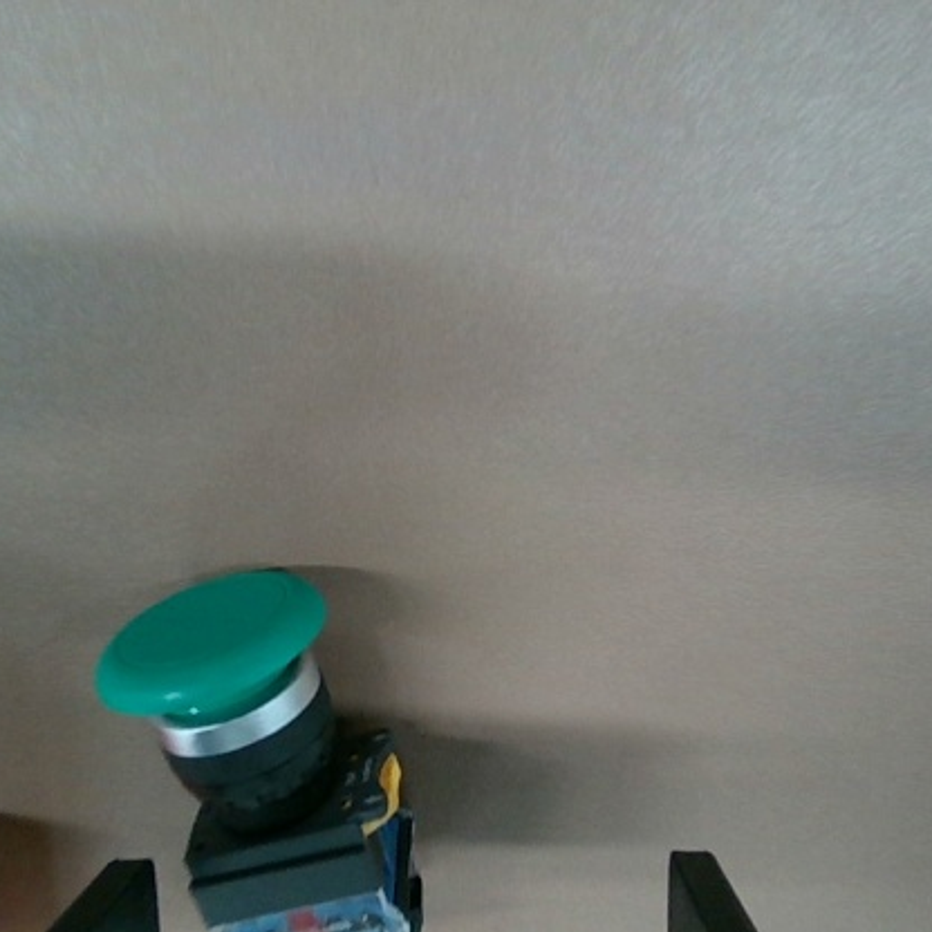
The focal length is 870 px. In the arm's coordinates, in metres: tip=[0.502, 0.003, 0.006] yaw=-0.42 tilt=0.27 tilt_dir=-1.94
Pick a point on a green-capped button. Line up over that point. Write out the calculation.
Green-capped button: at (254, 774)
Going straight down, the gripper lands at: (418, 875)
Offset right in the image ≈ -0.026 m
Offset up in the image ≈ 0.030 m
Image right, in the arm's axes = (cos(yaw), sin(yaw)) = (cos(-0.42), sin(-0.42)) = (0.913, -0.408)
Image up, in the arm's axes = (-sin(yaw), cos(yaw)) = (0.408, 0.913)
Move = offset right × image right + offset up × image up = -0.026 × (0.913, -0.408) + 0.030 × (0.408, 0.913) = (-0.011, 0.038) m
Goal = tip + move = (0.502, 0.003) + (-0.011, 0.038) = (0.491, 0.041) m
Distance to move = √((-0.011)² + 0.038²) = 0.040 m
Already lined up (within 0.02 m)? 0.040 ≥ 0.02, so no
